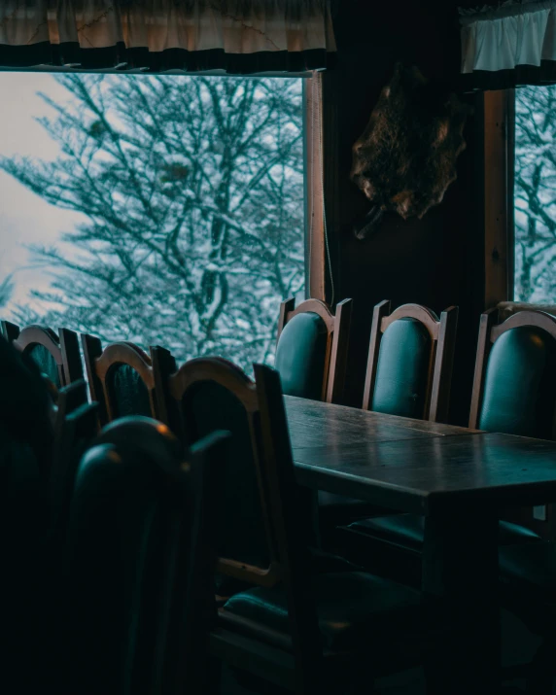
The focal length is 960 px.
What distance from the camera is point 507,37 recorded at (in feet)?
14.2

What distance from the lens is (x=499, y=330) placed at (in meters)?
2.86

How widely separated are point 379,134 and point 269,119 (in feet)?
1.73

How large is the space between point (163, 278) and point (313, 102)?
1081 mm

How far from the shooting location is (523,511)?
4.13m

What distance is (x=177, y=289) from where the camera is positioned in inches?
178

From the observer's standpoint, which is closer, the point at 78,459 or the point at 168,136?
the point at 78,459

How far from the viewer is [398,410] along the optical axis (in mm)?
3240

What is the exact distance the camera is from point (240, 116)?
456cm

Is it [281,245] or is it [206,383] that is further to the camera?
[281,245]

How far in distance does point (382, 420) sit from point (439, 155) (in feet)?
7.22

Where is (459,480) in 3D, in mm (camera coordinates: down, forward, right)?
(259, 1879, 353)

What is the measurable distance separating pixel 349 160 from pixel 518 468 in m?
2.75

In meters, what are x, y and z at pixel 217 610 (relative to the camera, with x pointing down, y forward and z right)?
(0.56, 2.04, -0.13)

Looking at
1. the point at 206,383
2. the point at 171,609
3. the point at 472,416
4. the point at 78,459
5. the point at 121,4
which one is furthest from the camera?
the point at 121,4

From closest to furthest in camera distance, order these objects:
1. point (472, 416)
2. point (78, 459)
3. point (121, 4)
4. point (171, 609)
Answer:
point (171, 609) → point (78, 459) → point (472, 416) → point (121, 4)

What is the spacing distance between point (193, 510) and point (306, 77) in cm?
409

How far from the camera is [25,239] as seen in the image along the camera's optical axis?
425cm

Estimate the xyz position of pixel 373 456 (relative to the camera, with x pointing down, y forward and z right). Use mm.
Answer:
(245, 2174, 216)

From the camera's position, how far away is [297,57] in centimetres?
427

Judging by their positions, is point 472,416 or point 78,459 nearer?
point 78,459

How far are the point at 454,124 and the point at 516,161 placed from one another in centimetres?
35

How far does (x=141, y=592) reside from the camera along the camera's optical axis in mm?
664
